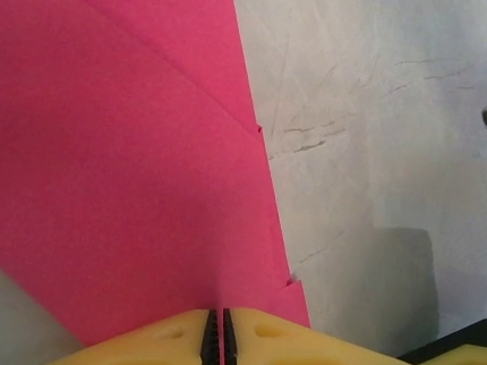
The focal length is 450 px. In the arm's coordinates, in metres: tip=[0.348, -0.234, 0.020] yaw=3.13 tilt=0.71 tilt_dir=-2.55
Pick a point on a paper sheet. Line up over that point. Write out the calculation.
Paper sheet: at (85, 115)
Spot straight below the gripper: (210, 325)
Offset right in the image ≈ -0.027 m
Offset up in the image ≈ 0.045 m
Image right, in the arm's axes = (cos(yaw), sin(yaw)) = (cos(3.13), sin(3.13)) = (-1.000, 0.012)
Image up, in the arm's axes = (-sin(yaw), cos(yaw)) = (-0.012, -1.000)
Move = offset right · image right + offset up · image up = -0.027 · (-1.000, 0.012) + 0.045 · (-0.012, -1.000) = (0.026, -0.045) m
New position = tip + move = (0.348, -0.234) + (0.026, -0.045) = (0.374, -0.279) m
Length of the move = √(0.026² + (-0.045)²) = 0.052 m
Already lined up (within 0.02 m)? 0.052 ≥ 0.02, so no
